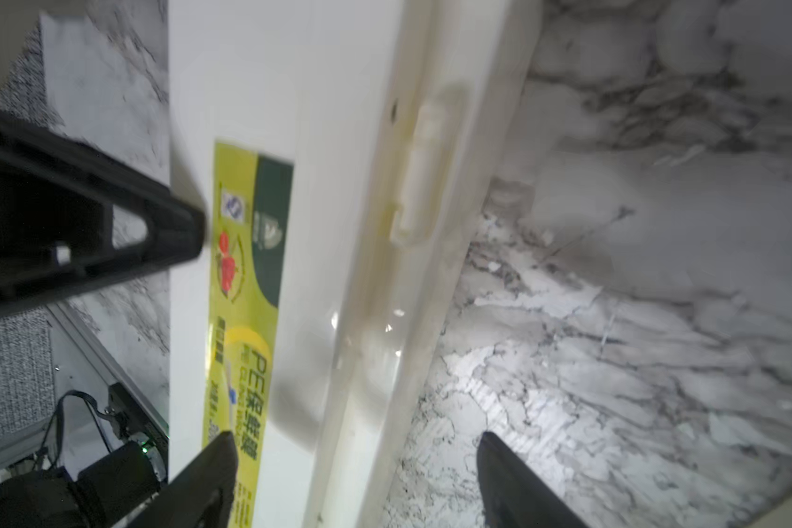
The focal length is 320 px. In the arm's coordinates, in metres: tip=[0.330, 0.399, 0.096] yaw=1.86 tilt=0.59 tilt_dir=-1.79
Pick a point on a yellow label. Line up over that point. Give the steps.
Yellow label: pixel (252, 181)
Going straight down, the gripper lands at: (442, 352)
Gap right in the picture ≈ -0.034 m
Gap up in the picture ≈ 0.076 m
Picture right, in the arm's axes = (cos(yaw), sin(yaw)) = (cos(1.86), sin(1.86)) = (-0.285, 0.958)
Picture up, in the arm's axes = (-sin(yaw), cos(yaw)) = (-0.958, -0.285)
Move = gap right × picture right + gap up × picture up = -0.034 × (-0.285, 0.958) + 0.076 × (-0.958, -0.285) = (-0.063, -0.054) m
Target = tip + move = (0.330, 0.399) + (-0.063, -0.054) = (0.267, 0.345) m
Distance to move = √((-0.063)² + (-0.054)²) = 0.083 m
Already lined up (within 0.02 m)? 0.083 ≥ 0.02, so no
